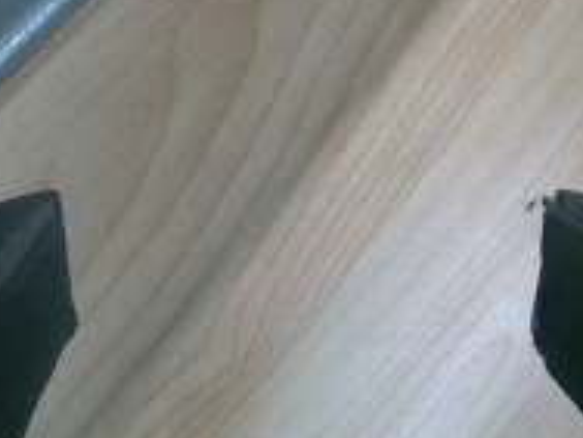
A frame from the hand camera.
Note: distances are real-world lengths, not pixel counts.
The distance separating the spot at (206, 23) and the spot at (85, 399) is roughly 11.6 cm.
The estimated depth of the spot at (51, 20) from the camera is 19.6 cm.
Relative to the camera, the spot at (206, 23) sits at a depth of 20.8 cm.
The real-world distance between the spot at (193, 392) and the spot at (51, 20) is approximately 11.5 cm.
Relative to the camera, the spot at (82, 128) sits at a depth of 19.2 cm.
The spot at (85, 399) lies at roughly 17.3 cm from the camera.
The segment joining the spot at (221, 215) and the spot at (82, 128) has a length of 4.7 cm.
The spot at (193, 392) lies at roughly 17.8 cm from the camera.
